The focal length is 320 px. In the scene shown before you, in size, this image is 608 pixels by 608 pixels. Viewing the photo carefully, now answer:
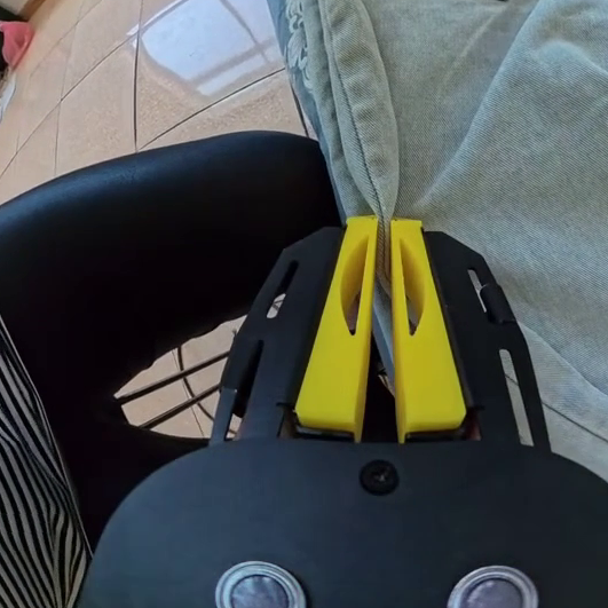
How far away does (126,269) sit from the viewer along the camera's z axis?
211mm

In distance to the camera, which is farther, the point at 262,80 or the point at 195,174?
the point at 262,80

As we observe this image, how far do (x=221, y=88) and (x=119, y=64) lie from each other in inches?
24.64

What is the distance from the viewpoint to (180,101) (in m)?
0.852

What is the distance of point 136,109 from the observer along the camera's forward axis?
36.65 inches

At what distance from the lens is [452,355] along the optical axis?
0.071 meters

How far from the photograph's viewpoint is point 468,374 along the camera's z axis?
67 millimetres

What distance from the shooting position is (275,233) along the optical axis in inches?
8.75

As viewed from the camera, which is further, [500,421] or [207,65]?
[207,65]

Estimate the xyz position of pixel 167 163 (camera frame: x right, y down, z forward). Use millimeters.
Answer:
(-104, -96, 212)

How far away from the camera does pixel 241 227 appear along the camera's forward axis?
218 mm

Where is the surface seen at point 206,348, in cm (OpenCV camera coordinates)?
(-27.6, 13.0, 91.1)

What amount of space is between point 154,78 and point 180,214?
42.35 inches

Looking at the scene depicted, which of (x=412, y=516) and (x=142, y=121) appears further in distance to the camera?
(x=142, y=121)

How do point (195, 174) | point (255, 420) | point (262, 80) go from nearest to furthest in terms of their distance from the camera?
1. point (255, 420)
2. point (195, 174)
3. point (262, 80)

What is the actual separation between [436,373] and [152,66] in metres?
1.308

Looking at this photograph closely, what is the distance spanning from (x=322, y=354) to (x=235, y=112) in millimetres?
904

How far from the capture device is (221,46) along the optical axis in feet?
2.551

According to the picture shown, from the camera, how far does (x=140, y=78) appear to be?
91.8 centimetres

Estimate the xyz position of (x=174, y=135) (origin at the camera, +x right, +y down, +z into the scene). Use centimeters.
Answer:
(-42.3, -48.5, 87.0)

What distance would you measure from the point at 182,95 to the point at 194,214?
914 millimetres

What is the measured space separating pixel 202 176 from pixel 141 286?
0.288ft

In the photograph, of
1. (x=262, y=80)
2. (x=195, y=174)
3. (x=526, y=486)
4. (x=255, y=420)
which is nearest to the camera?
(x=526, y=486)
